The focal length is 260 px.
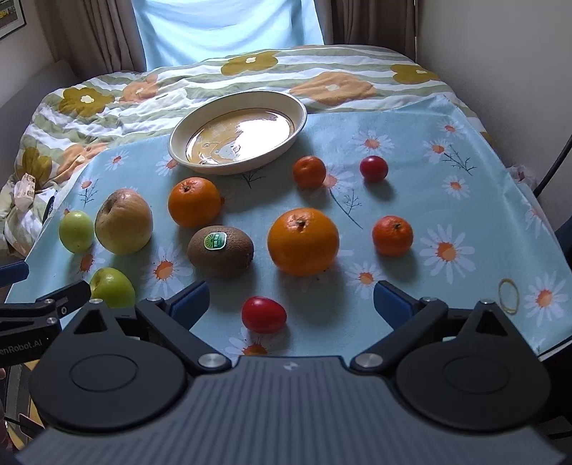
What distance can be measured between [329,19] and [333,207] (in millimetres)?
1432

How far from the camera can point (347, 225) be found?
26.5 cm

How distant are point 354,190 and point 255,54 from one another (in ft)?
3.686

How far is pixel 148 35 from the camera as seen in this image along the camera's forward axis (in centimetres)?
121.7

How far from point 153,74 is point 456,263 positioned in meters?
1.492

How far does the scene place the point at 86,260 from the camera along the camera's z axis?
0.271 metres

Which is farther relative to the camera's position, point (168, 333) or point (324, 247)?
point (324, 247)

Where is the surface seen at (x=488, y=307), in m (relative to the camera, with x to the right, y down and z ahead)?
(0.071, 0.031, 0.071)

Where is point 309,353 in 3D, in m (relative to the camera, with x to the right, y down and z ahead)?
(0.016, 0.105, 0.192)

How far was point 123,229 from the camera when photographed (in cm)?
23.2

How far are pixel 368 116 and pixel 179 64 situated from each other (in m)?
1.563

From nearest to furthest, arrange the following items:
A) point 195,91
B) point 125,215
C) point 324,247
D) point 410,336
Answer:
point 410,336, point 324,247, point 125,215, point 195,91

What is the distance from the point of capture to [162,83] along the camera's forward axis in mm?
1044

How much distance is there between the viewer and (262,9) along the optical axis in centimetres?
119.5

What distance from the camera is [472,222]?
24.6 centimetres

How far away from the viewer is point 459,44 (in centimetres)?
77.0

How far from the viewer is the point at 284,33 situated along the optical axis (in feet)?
4.361

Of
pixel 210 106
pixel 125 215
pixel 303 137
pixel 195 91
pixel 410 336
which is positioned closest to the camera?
pixel 410 336

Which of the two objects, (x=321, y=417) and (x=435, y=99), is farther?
(x=435, y=99)

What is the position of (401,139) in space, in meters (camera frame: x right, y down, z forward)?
(0.160, -0.114, 0.344)

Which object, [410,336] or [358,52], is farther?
[358,52]

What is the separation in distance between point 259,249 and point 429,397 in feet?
0.745

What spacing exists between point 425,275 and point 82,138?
50.20 inches
